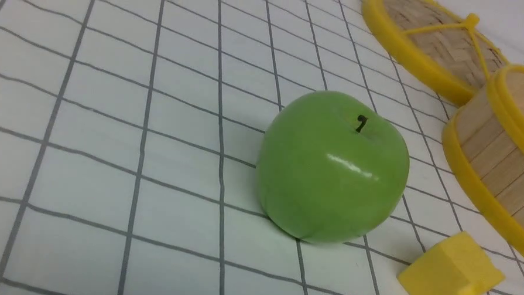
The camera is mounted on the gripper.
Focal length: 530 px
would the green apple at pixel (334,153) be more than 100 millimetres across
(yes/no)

No

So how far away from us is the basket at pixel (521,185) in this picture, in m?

Looks like 0.385 metres.

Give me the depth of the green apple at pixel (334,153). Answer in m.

That's 0.252 metres.

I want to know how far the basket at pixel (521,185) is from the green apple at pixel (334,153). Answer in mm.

Close to 213 millimetres.

